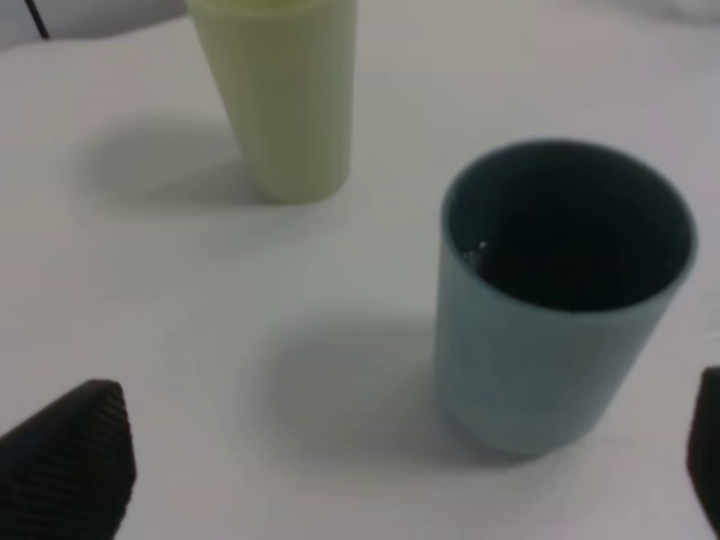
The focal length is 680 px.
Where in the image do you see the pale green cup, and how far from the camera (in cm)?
[280, 97], 32.7 cm

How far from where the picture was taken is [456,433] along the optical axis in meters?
0.30

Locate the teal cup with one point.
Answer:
(563, 291)

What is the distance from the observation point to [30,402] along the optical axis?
0.31 m

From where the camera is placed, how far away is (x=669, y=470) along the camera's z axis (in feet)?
0.94

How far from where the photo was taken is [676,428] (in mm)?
298

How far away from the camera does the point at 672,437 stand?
0.29 meters

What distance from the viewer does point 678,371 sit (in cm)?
31.6
